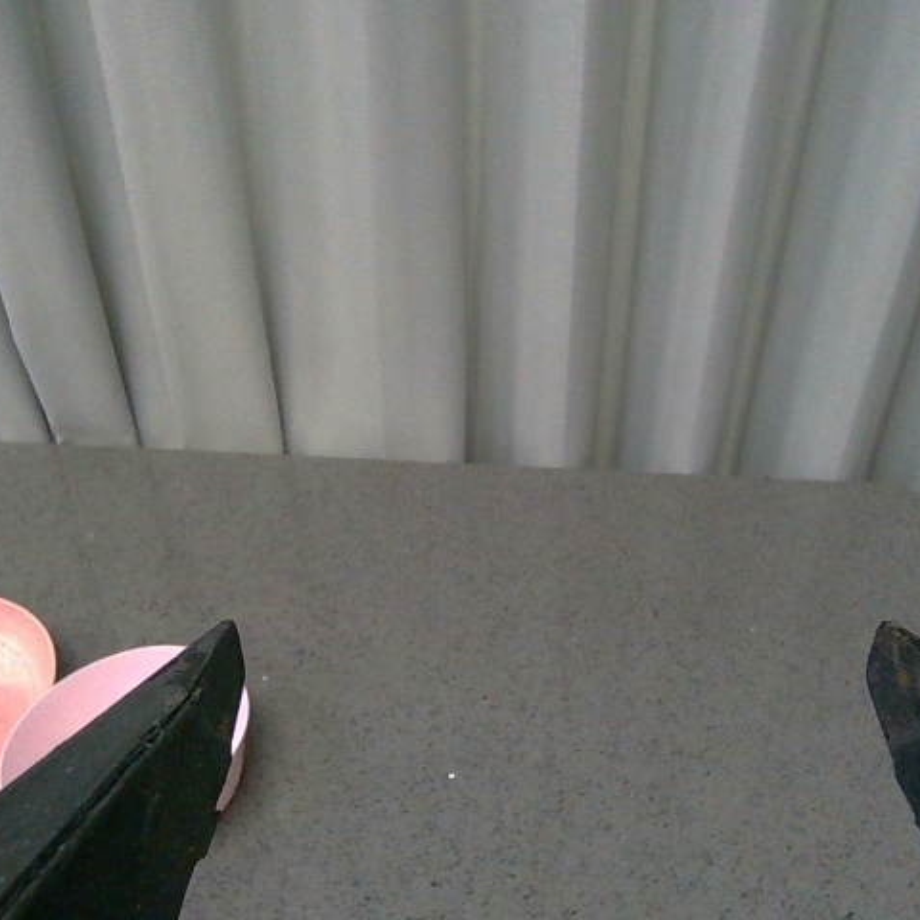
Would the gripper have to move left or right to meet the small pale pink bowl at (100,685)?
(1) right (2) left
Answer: (2) left
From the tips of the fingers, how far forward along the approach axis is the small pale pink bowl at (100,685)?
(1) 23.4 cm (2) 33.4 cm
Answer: (1) 23.4 cm
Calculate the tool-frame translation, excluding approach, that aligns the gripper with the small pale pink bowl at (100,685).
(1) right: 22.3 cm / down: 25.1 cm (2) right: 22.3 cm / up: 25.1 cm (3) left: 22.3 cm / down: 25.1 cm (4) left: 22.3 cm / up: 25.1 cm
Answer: (3) left: 22.3 cm / down: 25.1 cm
